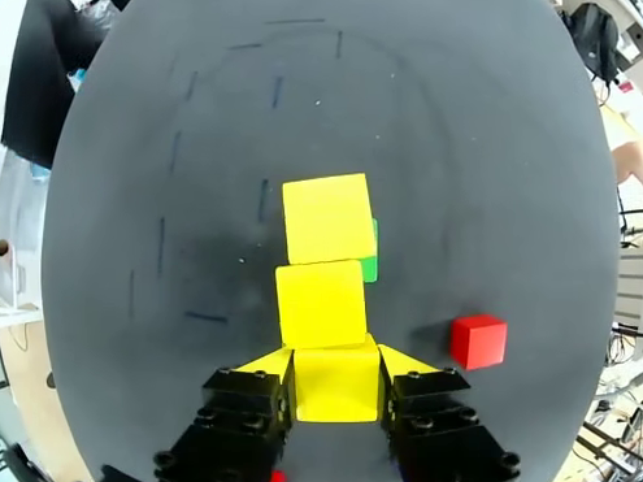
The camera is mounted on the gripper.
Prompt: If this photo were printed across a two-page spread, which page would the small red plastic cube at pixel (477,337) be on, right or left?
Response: Right.

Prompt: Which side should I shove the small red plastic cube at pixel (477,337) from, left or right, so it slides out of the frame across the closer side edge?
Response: Left.

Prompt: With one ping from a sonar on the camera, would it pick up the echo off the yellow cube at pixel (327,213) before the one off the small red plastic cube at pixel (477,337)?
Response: Yes.

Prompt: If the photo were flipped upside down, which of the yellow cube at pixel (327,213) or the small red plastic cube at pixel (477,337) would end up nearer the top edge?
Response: The small red plastic cube.

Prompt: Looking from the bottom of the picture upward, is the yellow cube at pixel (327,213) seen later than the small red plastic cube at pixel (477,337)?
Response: Yes.

